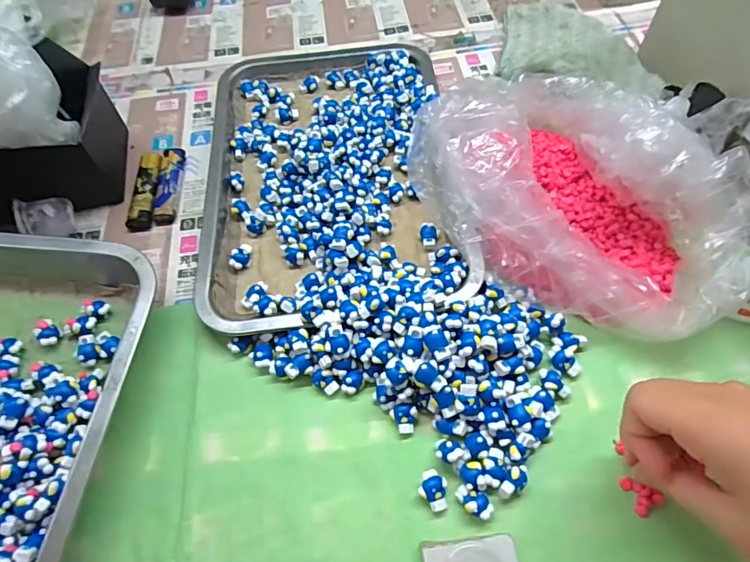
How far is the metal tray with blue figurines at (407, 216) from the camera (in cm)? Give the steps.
Opposite edges: (195, 271), (485, 271)
Physical size: about 25.1 cm
Apparent size = 485 - 195 = 290 px
Focal length: about 470 px
Distance from the camera = focal length * physical size / apparent size = 470 * 25.1 / 290 = 40.7 cm
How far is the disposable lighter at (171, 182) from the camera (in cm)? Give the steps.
Opposite edges: (175, 147), (161, 225)
Physical size: about 7.0 cm
Apparent size = sqrt((175 - 161)^2 + (225 - 147)^2) = 79 px
Distance from the camera = focal length * physical size / apparent size = 470 * 7.0 / 79 = 41.6 cm
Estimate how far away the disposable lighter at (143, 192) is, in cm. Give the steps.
Opposite edges: (150, 152), (137, 231)
Physical size: about 7.1 cm
Apparent size = sqrt((150 - 137)^2 + (231 - 152)^2) = 80 px
Distance from the camera = focal length * physical size / apparent size = 470 * 7.1 / 80 = 41.7 cm
